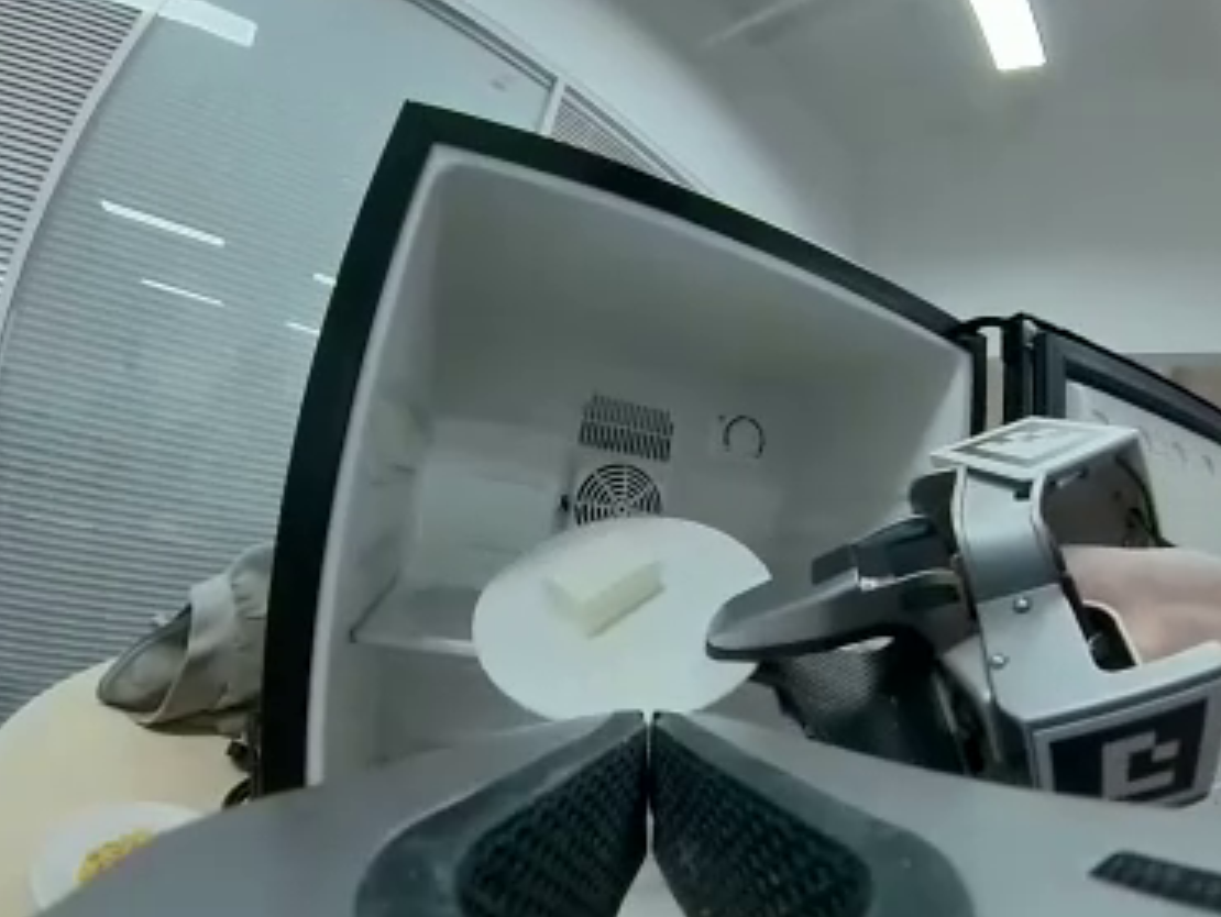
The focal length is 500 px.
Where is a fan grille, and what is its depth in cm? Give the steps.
Position in the image: (615, 489)
Opposite edges: (576, 496), (654, 485)
Size in the image = √((654 − 576)² + (496 − 485)²) = 79 px
True size ≈ 7.1 cm
Depth = focal length × true size ÷ size in the image = 500 × 7.1 ÷ 79 = 44.9 cm
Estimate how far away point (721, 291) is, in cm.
29.9
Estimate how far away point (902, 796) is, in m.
0.063
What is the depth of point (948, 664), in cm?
13.1
